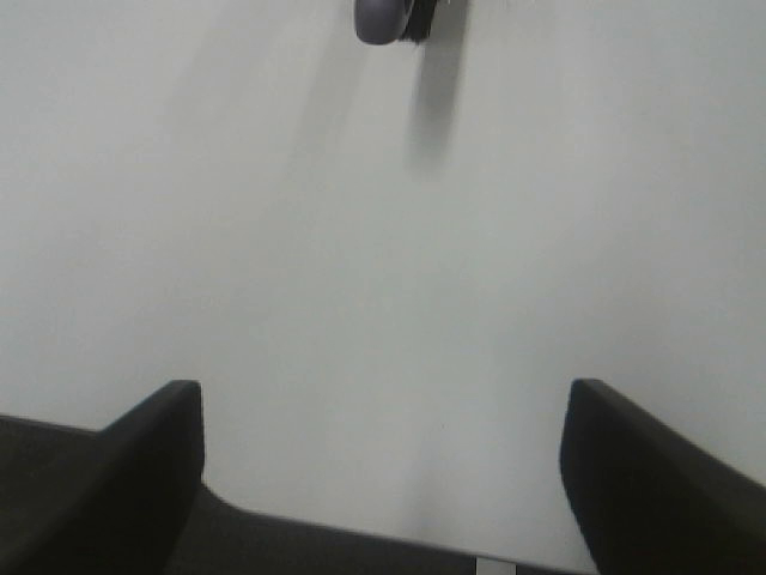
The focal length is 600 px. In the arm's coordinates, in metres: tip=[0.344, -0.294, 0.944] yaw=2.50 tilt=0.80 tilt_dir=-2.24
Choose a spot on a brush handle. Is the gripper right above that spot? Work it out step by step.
Brush handle: pixel (381, 20)
Where the gripper would land: (362, 496)
Error right in the picture ≈ 0.006 m
Error up in the picture ≈ 0.216 m
Picture right, in the arm's axes = (cos(yaw), sin(yaw)) = (cos(2.50), sin(2.50)) = (-0.801, 0.598)
Picture up, in the arm's axes = (-sin(yaw), cos(yaw)) = (-0.598, -0.801)
Move = error right · picture right + error up · picture up = 0.006 · (-0.801, 0.598) + 0.216 · (-0.598, -0.801) = (-0.134, -0.169) m
Target = tip + move = (0.344, -0.294) + (-0.134, -0.169) = (0.210, -0.463) m
Length of the move = √((-0.134)² + (-0.169)²) = 0.216 m
Lined up (within 0.02 m)? 0.216 ≥ 0.02, so no
